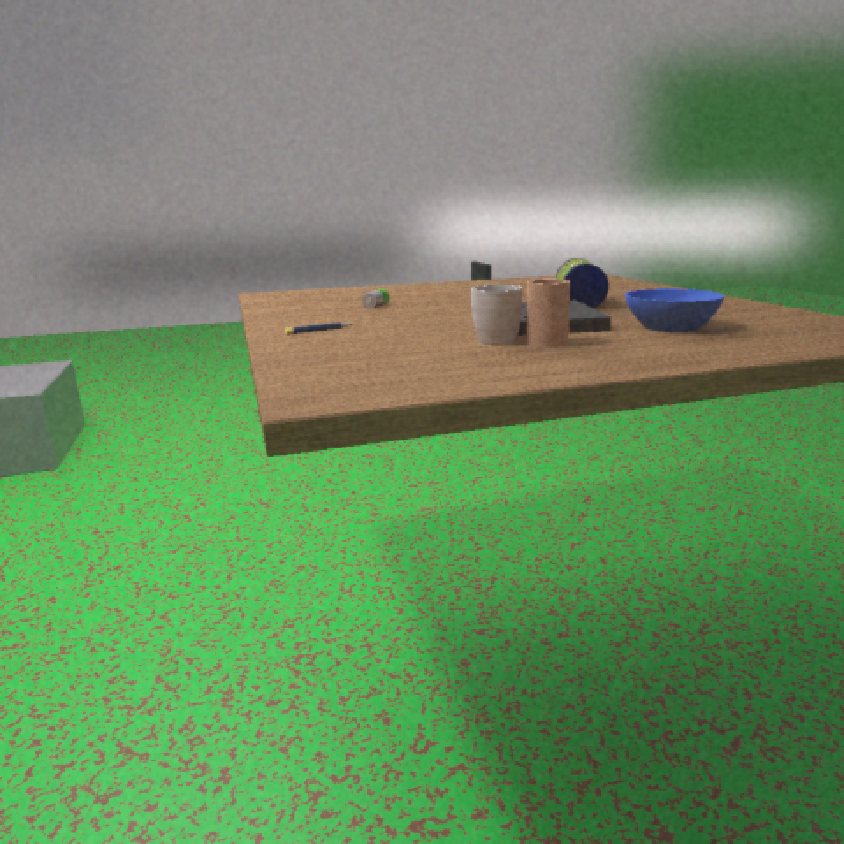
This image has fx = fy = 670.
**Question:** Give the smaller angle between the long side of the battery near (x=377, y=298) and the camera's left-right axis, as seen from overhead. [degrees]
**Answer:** 67

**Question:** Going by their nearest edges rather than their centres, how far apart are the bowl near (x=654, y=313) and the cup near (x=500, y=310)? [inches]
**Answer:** 5.9

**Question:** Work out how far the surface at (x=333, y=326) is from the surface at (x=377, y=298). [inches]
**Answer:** 7.3

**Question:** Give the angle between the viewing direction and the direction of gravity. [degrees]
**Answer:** 72

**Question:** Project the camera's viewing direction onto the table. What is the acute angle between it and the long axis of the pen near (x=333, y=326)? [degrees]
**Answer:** 62

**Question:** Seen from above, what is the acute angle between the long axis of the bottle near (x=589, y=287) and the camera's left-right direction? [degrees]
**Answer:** 86

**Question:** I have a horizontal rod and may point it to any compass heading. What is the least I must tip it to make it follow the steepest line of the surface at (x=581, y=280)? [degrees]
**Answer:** 90

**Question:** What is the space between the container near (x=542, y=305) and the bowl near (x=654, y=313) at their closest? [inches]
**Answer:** 4.2

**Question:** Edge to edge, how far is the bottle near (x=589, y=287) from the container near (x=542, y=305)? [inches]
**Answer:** 8.9

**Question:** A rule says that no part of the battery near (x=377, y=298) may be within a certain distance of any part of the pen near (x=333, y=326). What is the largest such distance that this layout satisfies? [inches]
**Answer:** 6.2

